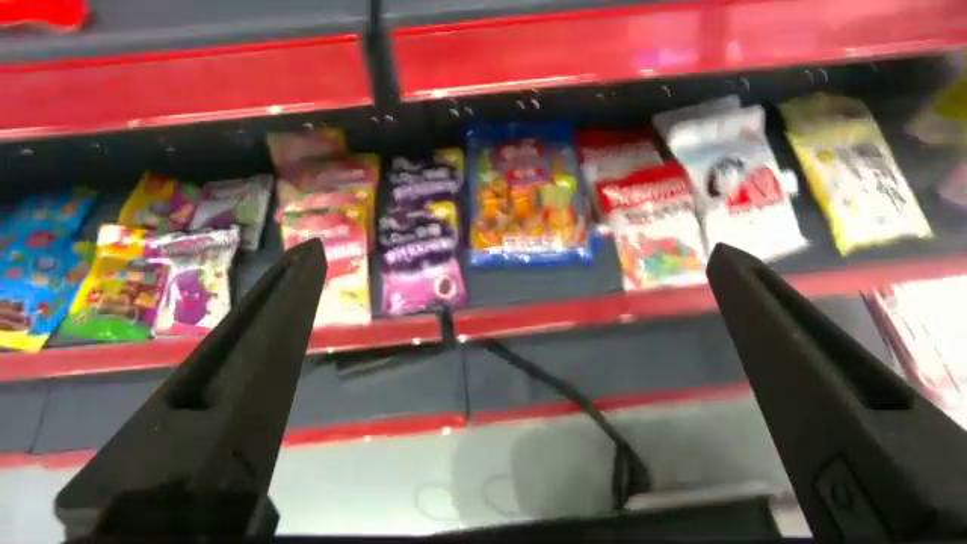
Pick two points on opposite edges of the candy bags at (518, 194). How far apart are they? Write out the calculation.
True size ≈ 15.6 cm
Opposite edges: (469, 196), (585, 193)
Size in pixels = √((585 − 469)² + (196 − 193)²) = 116 px
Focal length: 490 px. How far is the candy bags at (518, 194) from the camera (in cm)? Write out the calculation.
Depth = focal length × true size / size in pixels = 490 × 15.6 / 116 = 65.9 cm
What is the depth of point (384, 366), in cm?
96.1
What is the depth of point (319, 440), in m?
0.94
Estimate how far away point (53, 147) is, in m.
0.71
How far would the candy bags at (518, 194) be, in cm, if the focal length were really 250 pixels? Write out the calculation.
Depth = focal length × true size / size in pixels = 250 × 15.6 / 116 = 33.6 cm
